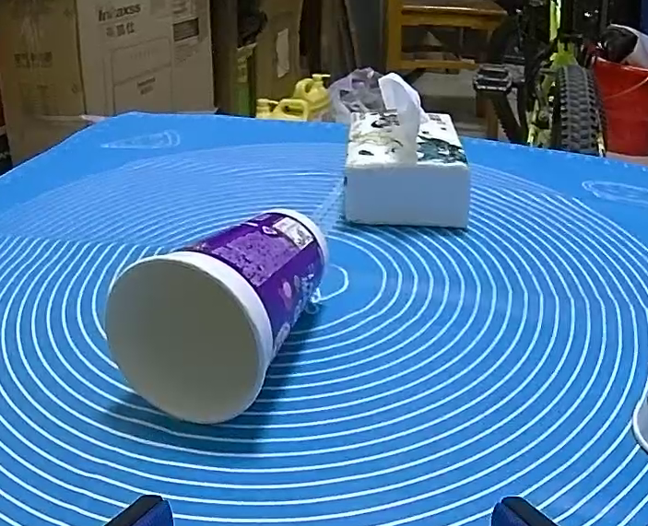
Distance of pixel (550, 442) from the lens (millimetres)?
293
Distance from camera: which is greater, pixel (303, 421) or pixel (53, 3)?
pixel (53, 3)
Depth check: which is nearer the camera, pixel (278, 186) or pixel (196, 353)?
pixel (196, 353)
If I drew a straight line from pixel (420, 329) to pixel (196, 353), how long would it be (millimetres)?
139
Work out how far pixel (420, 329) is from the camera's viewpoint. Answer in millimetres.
379
